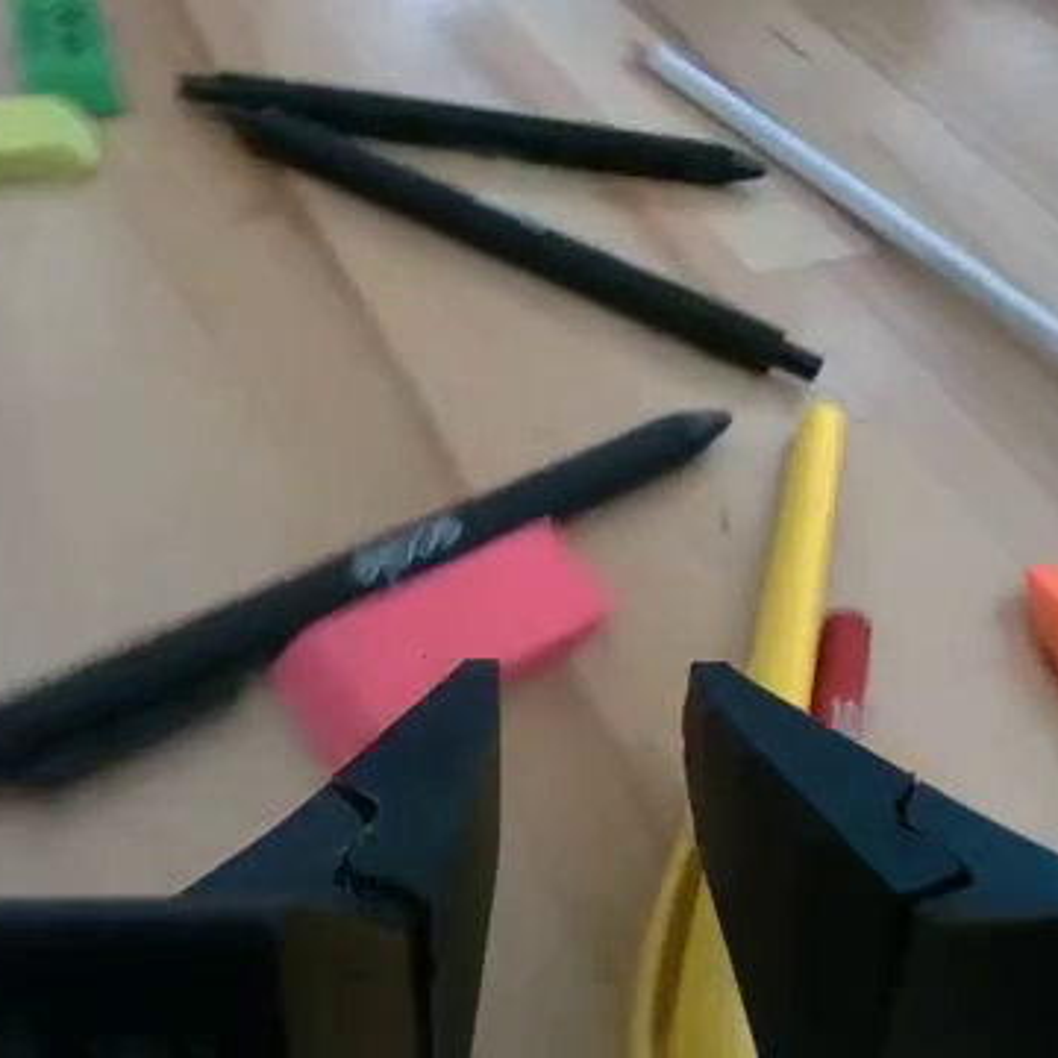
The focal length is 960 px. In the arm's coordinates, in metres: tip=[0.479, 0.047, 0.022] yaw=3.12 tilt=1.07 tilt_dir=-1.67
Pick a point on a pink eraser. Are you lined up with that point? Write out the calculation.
Pink eraser: pixel (448, 636)
Spot straight below the gripper: (558, 816)
Offset right in the picture: about -0.018 m
Offset up in the picture: about 0.024 m
Picture right, in the arm's axes = (cos(yaw), sin(yaw)) = (cos(3.12), sin(3.12)) = (-1.000, 0.022)
Picture up, in the arm's axes = (-sin(yaw), cos(yaw)) = (-0.022, -1.000)
Move = offset right * picture right + offset up * picture up = -0.018 * (-1.000, 0.022) + 0.024 * (-0.022, -1.000) = (0.017, -0.024) m
New position = tip + move = (0.479, 0.047) + (0.017, -0.024) = (0.496, 0.023) m
Length of the move = sqrt(0.017^2 + (-0.024)^2) = 0.029 m
Lined up (within 0.02 m)? 0.029 >= 0.02, so no
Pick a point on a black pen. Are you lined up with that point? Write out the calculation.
Black pen: pixel (315, 601)
Spot straight below the gripper: (558, 816)
Offset right in the picture: about -0.037 m
Offset up in the picture: about 0.026 m
Picture right, in the arm's axes = (cos(yaw), sin(yaw)) = (cos(3.12), sin(3.12)) = (-1.000, 0.022)
Picture up, in the arm's axes = (-sin(yaw), cos(yaw)) = (-0.022, -1.000)
Move = offset right * picture right + offset up * picture up = -0.037 * (-1.000, 0.022) + 0.026 * (-0.022, -1.000) = (0.036, -0.027) m
New position = tip + move = (0.479, 0.047) + (0.036, -0.027) = (0.515, 0.020) m
Length of the move = sqrt(0.036^2 + (-0.027)^2) = 0.045 m
Lined up (within 0.02 m)? 0.045 >= 0.02, so no
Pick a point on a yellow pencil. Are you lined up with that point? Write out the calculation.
Yellow pencil: pixel (792, 559)
Spot straight below the gripper: (558, 816)
Offset right in the picture: about 0.040 m
Offset up in the picture: about 0.046 m
Picture right, in the arm's axes = (cos(yaw), sin(yaw)) = (cos(3.12), sin(3.12)) = (-1.000, 0.022)
Picture up, in the arm's axes = (-sin(yaw), cos(yaw)) = (-0.022, -1.000)
Move = offset right * picture right + offset up * picture up = 0.040 * (-1.000, 0.022) + 0.046 * (-0.022, -1.000) = (-0.041, -0.045) m
New position = tip + move = (0.479, 0.047) + (-0.041, -0.045) = (0.438, 0.002) m
Length of the move = sqrt((-0.041)^2 + (-0.045)^2) = 0.061 m
Lined up (within 0.02 m)? 0.061 >= 0.02, so no
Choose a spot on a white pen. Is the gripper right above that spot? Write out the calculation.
White pen: pixel (871, 204)
Spot straight below the gripper: (558, 816)
Offset right in the picture: about 0.084 m
Offset up in the picture: about 0.168 m
Picture right, in the arm's axes = (cos(yaw), sin(yaw)) = (cos(3.12), sin(3.12)) = (-1.000, 0.022)
Picture up, in the arm's axes = (-sin(yaw), cos(yaw)) = (-0.022, -1.000)
Move = offset right * picture right + offset up * picture up = 0.084 * (-1.000, 0.022) + 0.168 * (-0.022, -1.000) = (-0.088, -0.166) m
New position = tip + move = (0.479, 0.047) + (-0.088, -0.166) = (0.391, -0.119) m
Length of the move = sqrt((-0.088)^2 + (-0.166)^2) = 0.188 m
Lined up (within 0.02 m)? 0.188 >= 0.02, so no
